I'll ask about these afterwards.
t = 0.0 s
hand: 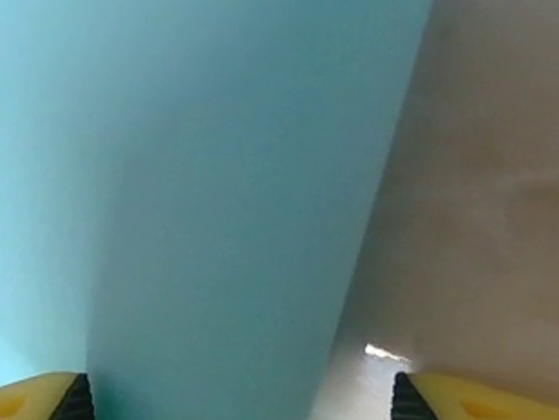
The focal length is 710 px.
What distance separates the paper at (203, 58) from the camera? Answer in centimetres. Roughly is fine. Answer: About 10 cm.
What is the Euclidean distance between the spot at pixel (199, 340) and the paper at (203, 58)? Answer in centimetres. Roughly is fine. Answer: About 4 cm.
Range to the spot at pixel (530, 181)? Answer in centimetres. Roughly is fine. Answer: About 8 cm.
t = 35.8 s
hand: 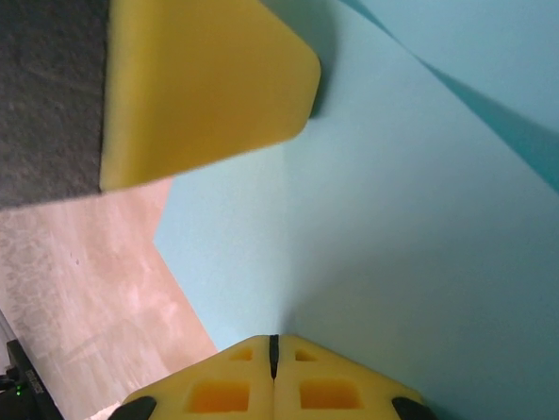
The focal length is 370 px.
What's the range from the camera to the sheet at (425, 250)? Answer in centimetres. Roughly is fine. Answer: About 6 cm.
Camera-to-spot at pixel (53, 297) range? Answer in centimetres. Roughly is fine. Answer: About 26 cm.
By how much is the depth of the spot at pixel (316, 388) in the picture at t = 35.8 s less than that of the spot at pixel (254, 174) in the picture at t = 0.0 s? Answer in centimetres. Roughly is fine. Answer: 3 cm.
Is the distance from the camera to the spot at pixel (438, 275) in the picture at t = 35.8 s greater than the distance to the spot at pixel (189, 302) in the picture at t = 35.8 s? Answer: No.
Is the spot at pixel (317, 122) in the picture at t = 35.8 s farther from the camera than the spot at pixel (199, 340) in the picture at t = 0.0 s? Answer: No.
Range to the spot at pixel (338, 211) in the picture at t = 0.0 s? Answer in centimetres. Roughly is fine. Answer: About 10 cm.
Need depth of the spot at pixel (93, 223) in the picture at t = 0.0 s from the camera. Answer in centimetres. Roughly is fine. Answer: About 11 cm.
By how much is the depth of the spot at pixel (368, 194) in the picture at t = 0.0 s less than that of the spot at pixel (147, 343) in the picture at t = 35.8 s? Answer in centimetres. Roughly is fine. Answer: 6 cm.
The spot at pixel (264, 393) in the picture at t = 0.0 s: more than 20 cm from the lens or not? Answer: No.
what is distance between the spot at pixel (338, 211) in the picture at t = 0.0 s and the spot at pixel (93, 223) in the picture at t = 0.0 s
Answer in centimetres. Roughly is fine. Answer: About 4 cm.
